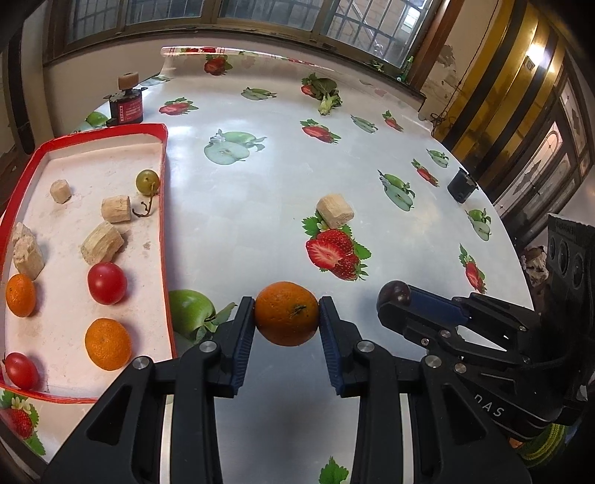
**Question:** Is the spot at pixel x=128, y=114 less than 100 mm from the camera?
A. Yes B. No
**Answer:** B

**Question:** Say the depth of the spot at pixel x=273, y=114.
A. 84 mm B. 819 mm C. 179 mm D. 383 mm
**Answer:** D

**Question:** How far back from the lens is the spot at pixel x=222, y=101?
A. 377 mm B. 200 mm
**Answer:** A

**Question:** Tell me if the spot at pixel x=134, y=302 is beyond 61 mm from the camera.
A. No B. Yes
**Answer:** B

**Question:** need distance the spot at pixel x=128, y=114 to the spot at pixel x=145, y=146
A. 44 mm B. 21 mm C. 10 mm D. 93 mm
**Answer:** D

